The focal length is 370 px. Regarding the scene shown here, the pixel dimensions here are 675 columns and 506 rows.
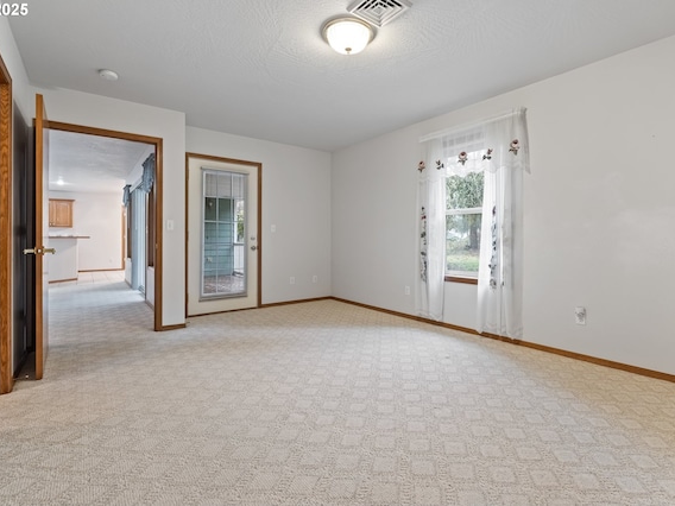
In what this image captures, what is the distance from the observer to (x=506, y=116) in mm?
3548

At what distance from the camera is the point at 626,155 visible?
2799 millimetres

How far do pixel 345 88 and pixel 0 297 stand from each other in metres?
3.12

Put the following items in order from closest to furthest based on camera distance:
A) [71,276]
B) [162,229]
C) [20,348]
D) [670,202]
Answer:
[670,202] < [20,348] < [162,229] < [71,276]

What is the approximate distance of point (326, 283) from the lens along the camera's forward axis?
6238 millimetres

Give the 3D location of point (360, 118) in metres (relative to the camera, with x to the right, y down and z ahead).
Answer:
(0.29, -1.63, 4.42)

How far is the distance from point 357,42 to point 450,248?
2.57m

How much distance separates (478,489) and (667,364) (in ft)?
7.14

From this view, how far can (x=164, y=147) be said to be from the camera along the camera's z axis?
4.21 metres

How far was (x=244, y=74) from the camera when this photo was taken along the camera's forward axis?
3.30m

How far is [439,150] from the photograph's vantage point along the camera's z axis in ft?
14.0

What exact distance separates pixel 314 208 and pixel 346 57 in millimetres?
3249

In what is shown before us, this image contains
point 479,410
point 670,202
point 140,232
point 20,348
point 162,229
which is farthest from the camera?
point 140,232

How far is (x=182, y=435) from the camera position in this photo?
1.94 m

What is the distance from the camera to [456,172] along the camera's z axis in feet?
13.4

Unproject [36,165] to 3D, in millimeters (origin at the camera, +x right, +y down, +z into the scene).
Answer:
(-2139, -623, 2713)

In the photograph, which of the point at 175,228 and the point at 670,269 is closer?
the point at 670,269

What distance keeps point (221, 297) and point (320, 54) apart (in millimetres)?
3544

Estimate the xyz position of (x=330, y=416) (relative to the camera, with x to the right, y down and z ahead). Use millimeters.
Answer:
(-34, 949, 2131)

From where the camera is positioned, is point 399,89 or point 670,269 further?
point 399,89

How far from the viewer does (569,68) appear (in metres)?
3.06

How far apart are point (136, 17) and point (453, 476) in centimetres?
328

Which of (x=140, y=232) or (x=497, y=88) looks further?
(x=140, y=232)
